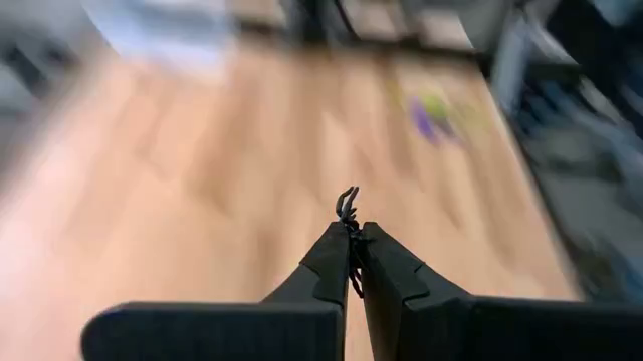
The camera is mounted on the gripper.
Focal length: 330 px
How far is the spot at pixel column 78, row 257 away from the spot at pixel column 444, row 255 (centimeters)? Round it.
~42 cm
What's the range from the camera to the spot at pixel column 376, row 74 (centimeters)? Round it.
~61 cm
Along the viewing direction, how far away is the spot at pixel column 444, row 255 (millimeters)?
~407 mm
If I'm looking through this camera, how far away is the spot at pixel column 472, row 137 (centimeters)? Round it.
~54 cm
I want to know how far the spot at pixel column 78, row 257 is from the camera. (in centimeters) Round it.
~34 cm
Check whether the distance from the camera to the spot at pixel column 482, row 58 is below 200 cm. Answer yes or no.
Yes
